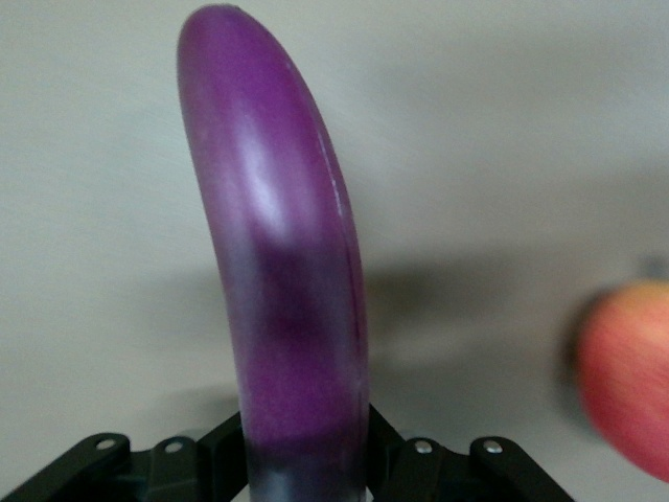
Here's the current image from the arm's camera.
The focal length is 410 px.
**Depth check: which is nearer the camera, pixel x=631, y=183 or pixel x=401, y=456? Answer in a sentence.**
Of pixel x=631, y=183 and pixel x=401, y=456, the one in front from the camera's view is pixel x=401, y=456.

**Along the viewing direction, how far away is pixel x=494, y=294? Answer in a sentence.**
The camera sees pixel x=494, y=294 at a depth of 0.179 m.

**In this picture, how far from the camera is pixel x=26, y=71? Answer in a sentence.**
The estimated depth of pixel x=26, y=71 from the camera is 0.158 m.

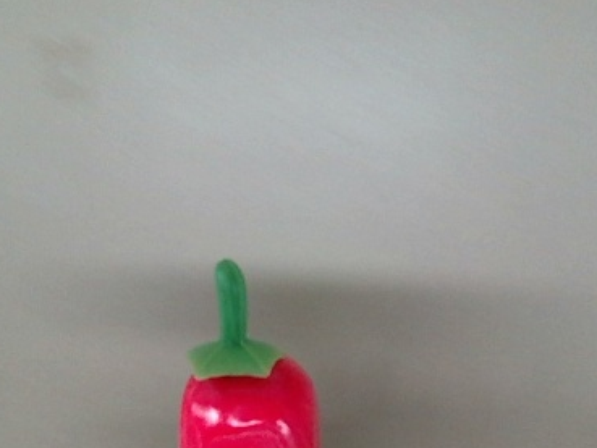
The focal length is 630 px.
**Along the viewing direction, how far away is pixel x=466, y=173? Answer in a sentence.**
The camera sees pixel x=466, y=173 at a depth of 0.306 m.

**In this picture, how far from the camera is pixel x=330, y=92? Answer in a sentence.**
The estimated depth of pixel x=330, y=92 from the camera is 0.306 m.

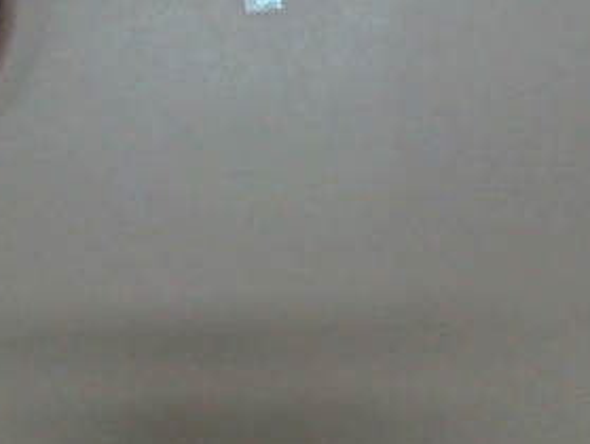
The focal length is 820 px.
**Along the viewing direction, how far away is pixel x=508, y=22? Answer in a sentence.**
The camera sees pixel x=508, y=22 at a depth of 0.558 m.

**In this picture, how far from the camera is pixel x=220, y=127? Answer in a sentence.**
The estimated depth of pixel x=220, y=127 from the camera is 0.556 m.

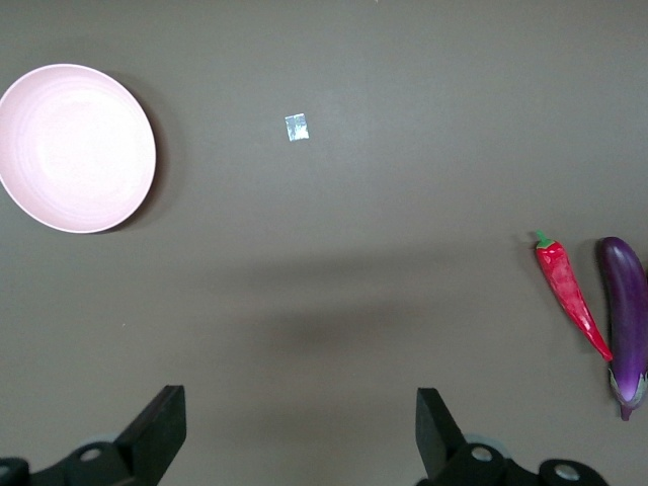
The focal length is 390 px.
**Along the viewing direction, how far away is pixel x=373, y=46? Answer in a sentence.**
The camera sees pixel x=373, y=46 at a depth of 0.468 m.

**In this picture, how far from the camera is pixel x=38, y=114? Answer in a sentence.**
The estimated depth of pixel x=38, y=114 from the camera is 0.479 m.

